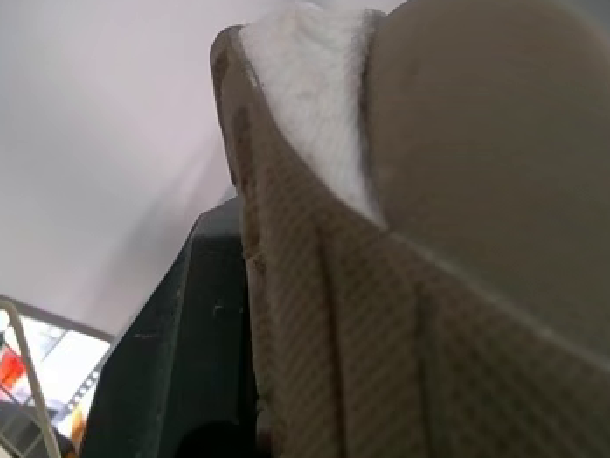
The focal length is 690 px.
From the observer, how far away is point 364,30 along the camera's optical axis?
0.08 meters

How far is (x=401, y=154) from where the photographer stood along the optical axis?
0.06 meters

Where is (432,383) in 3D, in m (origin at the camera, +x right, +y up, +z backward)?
(0.010, -0.012, -0.055)

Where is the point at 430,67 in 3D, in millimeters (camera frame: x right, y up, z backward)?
(13, 16, -69)

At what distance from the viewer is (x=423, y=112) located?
0.07 metres

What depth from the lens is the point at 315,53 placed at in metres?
0.07

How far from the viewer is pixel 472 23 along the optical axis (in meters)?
0.07

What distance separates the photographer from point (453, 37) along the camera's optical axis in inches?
2.79

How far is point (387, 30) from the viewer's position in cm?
7.4

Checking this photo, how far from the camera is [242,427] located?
0.06 metres

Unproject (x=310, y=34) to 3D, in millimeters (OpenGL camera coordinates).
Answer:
(1, 21, -73)

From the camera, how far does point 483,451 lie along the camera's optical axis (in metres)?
0.05

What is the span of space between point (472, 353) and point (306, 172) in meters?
0.02
